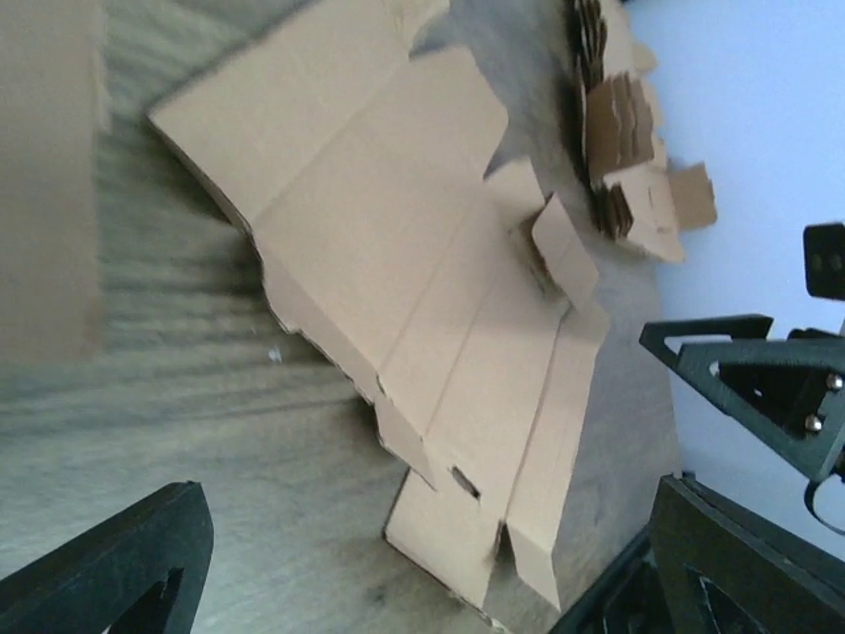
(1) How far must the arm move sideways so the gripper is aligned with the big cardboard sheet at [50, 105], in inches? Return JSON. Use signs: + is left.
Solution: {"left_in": 4}
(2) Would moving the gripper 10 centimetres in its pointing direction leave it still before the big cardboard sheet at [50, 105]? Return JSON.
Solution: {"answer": false}
